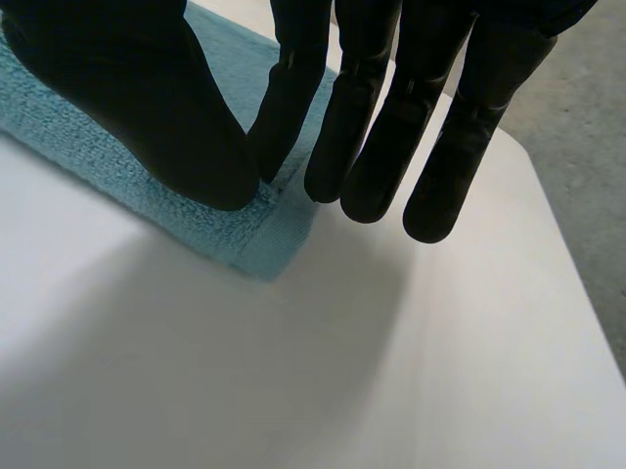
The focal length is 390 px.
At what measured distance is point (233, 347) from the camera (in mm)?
114

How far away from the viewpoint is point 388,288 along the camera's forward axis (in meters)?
0.17

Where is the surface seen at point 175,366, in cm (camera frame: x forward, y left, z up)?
(10.3, 3.6, -3.6)

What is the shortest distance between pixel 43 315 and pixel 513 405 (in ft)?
0.57

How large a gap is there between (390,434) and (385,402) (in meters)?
0.01

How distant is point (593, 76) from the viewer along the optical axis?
1.685ft

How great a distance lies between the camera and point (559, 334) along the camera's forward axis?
21.9cm

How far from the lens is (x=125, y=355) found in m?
0.10

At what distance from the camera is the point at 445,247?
0.22 meters

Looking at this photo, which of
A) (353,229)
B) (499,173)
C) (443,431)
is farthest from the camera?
(499,173)

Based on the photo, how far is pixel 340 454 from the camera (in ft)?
0.37

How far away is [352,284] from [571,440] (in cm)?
11.8

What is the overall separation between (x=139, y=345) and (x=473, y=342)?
14.4 cm

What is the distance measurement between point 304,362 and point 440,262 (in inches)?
4.49

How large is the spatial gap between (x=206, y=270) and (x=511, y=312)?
0.17 meters

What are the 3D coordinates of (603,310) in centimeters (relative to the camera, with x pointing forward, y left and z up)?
(67.2, -51.7, -13.9)

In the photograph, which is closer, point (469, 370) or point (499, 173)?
point (469, 370)

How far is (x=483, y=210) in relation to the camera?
0.972 ft

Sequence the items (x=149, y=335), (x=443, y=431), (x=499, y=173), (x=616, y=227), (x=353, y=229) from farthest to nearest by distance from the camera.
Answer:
1. (x=616, y=227)
2. (x=499, y=173)
3. (x=353, y=229)
4. (x=443, y=431)
5. (x=149, y=335)

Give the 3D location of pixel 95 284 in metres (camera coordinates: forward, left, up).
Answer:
(0.105, 0.058, -0.015)

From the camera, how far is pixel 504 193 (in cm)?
35.2

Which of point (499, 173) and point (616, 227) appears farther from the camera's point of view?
point (616, 227)

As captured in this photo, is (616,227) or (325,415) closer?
(325,415)
